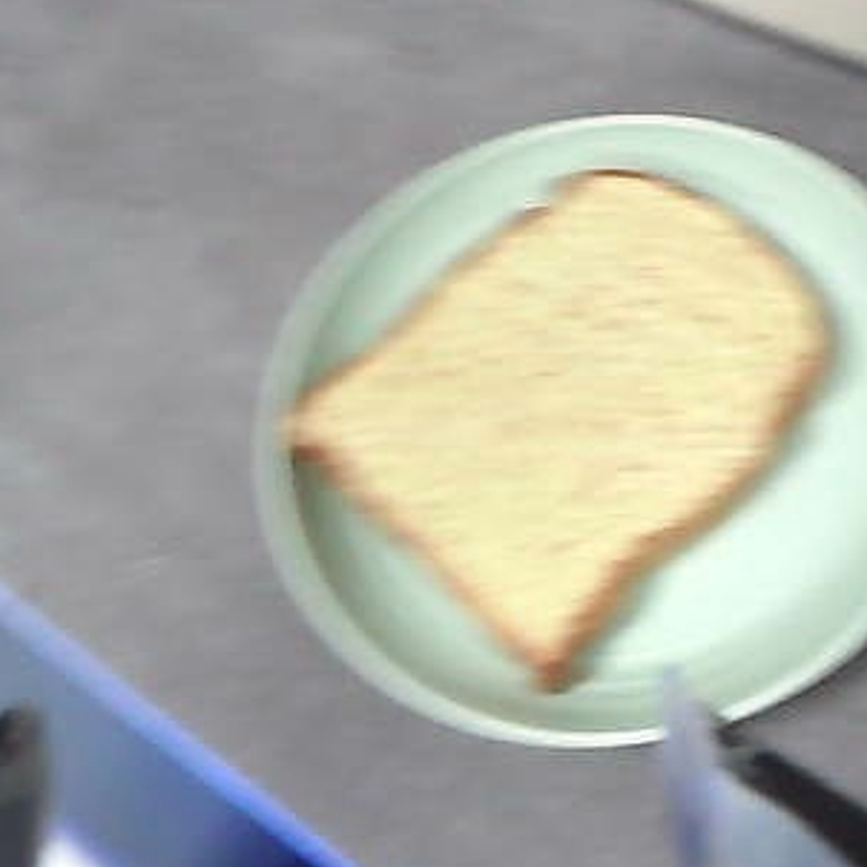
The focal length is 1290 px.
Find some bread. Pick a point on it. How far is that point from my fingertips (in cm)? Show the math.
Where the fingertips would meet: at (363, 736), depth ≈ 13.4 cm
Bread: at (592, 383), depth ≈ 37.6 cm
Forward = object depth − fingertip depth = 37.6 − 13.4 = 24.2 cm
Right of the fingertips ≈ 6.6 cm
Down from the fingertips ≈ -5.6 cm
Total distance = √(forward² + right² + down²) = √(24.2² + 6.6² + (-5.6)²) = 25.7 cm
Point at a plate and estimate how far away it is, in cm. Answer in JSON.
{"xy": [785, 589], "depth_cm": 35.2}
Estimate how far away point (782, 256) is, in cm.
37.7
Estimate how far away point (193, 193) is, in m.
0.481
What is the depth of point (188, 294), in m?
0.464
